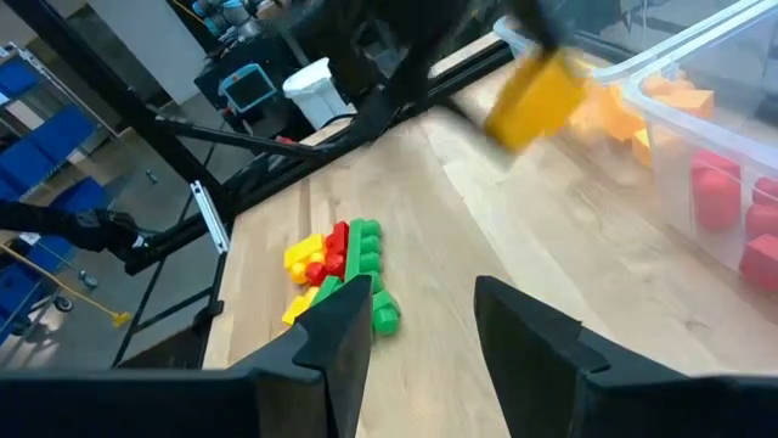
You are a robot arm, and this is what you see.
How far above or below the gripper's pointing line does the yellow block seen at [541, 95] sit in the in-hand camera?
Up: 43 mm
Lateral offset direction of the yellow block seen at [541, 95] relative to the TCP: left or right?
Right
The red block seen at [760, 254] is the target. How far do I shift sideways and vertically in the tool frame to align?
Right: 257 mm; down: 66 mm
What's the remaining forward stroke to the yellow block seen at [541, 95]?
158 mm
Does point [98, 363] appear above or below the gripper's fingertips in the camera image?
Below
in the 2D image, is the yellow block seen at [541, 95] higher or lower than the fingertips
Higher
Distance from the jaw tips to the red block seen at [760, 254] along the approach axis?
159 mm
